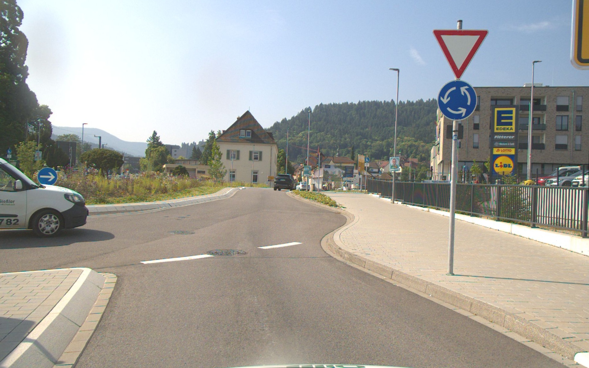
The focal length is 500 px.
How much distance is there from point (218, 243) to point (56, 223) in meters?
3.75

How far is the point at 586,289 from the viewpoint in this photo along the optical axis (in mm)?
6521

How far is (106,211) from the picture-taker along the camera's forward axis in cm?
1619

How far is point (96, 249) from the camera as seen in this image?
9.67m

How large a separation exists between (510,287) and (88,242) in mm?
8302

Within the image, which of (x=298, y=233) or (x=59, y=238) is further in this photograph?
(x=298, y=233)

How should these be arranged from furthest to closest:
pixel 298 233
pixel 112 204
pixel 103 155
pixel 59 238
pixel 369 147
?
pixel 369 147, pixel 103 155, pixel 112 204, pixel 298 233, pixel 59 238

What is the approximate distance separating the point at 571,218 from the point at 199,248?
26.5ft

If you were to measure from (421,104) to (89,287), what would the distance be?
211 inches

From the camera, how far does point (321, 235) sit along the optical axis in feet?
42.7

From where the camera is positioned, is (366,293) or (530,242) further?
(530,242)

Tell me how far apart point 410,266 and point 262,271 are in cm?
241

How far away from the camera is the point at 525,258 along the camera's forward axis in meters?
9.18

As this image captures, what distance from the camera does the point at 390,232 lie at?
13.2m

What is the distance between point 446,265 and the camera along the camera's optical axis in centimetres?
817

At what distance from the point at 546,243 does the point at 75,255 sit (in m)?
9.89

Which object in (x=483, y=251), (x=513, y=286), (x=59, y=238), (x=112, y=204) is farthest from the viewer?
(x=112, y=204)

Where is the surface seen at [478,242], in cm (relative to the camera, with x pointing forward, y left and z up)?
(1122, -406, -133)

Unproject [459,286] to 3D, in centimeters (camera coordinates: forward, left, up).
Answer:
(710, -230, -144)

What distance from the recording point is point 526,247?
10.5 meters

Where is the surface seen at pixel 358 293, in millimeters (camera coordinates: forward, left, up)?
(6607, -790, -1429)

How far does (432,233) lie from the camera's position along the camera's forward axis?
13093 millimetres

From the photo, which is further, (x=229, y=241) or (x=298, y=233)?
(x=298, y=233)
